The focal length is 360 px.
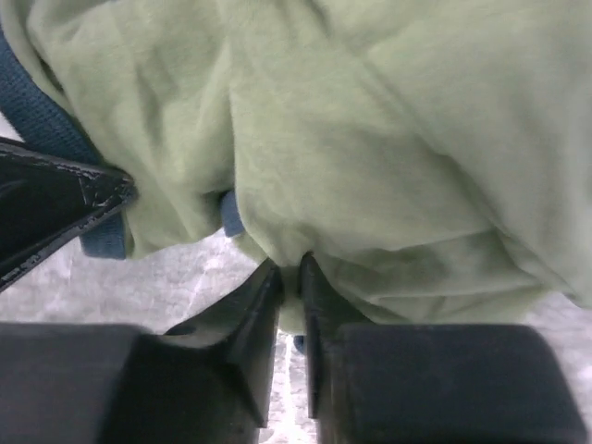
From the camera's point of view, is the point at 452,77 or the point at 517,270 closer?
the point at 452,77

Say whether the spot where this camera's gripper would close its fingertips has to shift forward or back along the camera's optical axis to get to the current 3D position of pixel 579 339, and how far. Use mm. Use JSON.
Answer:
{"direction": "forward", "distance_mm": 23}

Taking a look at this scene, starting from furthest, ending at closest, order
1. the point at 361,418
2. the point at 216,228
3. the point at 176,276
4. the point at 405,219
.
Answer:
the point at 176,276 → the point at 216,228 → the point at 405,219 → the point at 361,418

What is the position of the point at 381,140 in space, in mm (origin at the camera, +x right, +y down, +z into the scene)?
(21, -22, 98)

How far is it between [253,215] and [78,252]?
0.136m

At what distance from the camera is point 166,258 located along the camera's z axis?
0.638 ft

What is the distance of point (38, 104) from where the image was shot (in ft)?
0.403

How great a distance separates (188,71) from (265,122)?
0.104 ft

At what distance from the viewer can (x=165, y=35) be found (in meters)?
0.107

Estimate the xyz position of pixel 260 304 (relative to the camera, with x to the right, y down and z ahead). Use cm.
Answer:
(-1.1, 2.2, 9.4)

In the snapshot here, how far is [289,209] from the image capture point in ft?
0.385

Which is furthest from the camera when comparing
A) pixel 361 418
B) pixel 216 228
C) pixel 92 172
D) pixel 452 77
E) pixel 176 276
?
pixel 176 276

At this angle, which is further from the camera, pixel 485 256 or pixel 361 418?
pixel 485 256

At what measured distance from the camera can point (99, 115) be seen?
122mm

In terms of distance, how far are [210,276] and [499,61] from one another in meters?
0.161

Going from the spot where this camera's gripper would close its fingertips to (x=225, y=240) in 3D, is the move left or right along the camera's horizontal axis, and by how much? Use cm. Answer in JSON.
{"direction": "left", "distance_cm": 3.4}

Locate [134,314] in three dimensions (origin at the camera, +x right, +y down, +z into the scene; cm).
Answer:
(-9.7, 5.4, 20.8)

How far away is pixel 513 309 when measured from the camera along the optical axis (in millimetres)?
157

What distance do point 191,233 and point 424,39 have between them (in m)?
0.111

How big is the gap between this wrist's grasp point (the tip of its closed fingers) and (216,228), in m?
0.034

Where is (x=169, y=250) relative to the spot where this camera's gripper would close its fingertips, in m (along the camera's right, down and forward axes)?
(-0.066, -0.003, 0.043)

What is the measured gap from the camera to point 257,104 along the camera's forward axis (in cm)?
10.3

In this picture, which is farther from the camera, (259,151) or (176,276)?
(176,276)

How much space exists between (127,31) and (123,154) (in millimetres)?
43

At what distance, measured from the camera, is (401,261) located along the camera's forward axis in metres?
0.138

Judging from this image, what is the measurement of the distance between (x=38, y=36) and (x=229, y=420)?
12.7 cm

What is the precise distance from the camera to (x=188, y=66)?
11.1 cm
